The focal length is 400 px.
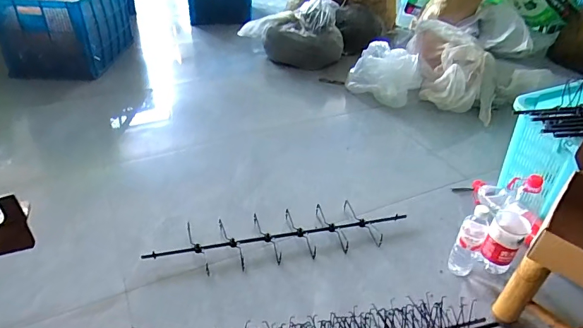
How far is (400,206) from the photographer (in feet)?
3.76

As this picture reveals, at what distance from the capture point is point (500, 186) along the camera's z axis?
114.2 cm

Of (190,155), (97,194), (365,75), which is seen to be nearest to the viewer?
(97,194)

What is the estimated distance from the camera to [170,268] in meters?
0.95

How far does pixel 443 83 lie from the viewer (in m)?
1.58

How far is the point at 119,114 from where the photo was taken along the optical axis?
1.90 m

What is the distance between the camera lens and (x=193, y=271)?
0.95 metres

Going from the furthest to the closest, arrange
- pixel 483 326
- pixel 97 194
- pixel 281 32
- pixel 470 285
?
pixel 281 32, pixel 97 194, pixel 470 285, pixel 483 326

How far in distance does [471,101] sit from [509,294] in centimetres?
93.8

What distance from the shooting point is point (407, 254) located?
101.2 centimetres

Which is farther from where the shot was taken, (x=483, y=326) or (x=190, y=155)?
(x=190, y=155)

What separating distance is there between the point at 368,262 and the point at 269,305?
266 mm

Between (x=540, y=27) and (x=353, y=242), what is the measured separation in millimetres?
1889

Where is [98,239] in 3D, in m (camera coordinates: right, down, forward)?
(-0.478, 0.188, 0.983)

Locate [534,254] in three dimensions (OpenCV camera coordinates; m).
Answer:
(0.423, 0.158, 0.696)

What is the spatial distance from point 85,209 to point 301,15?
120.8 centimetres

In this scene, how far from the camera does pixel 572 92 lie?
109.0cm

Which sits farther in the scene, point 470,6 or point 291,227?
point 470,6

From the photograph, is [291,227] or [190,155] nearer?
[291,227]

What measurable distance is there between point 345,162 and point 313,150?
0.13m

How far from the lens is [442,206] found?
45.45 inches

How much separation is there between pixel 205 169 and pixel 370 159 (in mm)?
586

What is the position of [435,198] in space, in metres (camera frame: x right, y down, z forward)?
(0.426, 0.101, 1.177)
